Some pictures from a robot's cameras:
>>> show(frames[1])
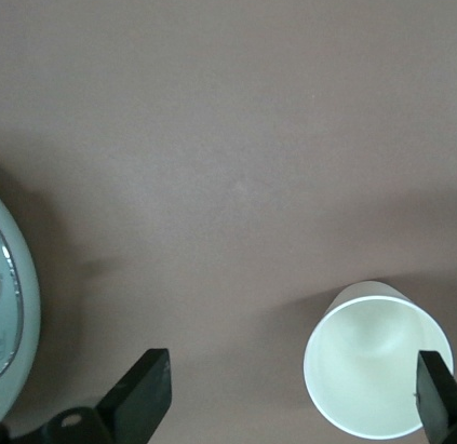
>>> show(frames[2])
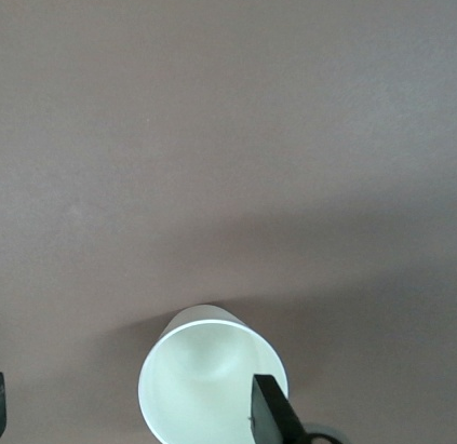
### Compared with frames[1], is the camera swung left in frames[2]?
no

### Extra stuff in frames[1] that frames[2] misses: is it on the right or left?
left

